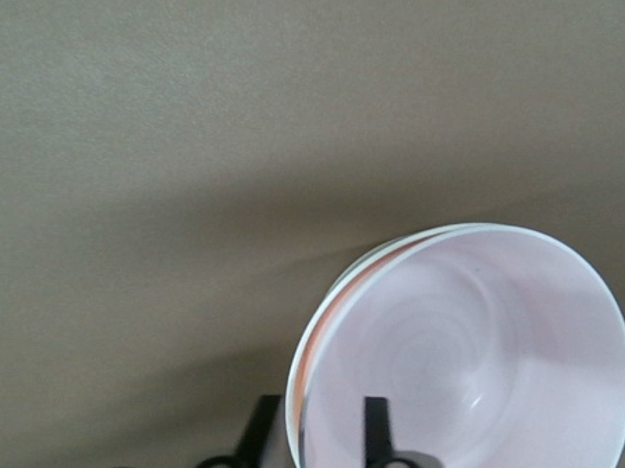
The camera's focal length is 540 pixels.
the spot at pixel column 351, row 14 camera range = 19.1 centimeters
the spot at pixel column 273, row 321 z distance from camera = 20.9 centimeters
the spot at pixel column 124, row 96 z-depth = 19.0 centimeters
the spot at pixel column 558, row 20 distance from lens = 19.8 centimeters
the spot at pixel column 535, row 354 to the spot at pixel column 522, row 368 straight line = 0.8 centimeters
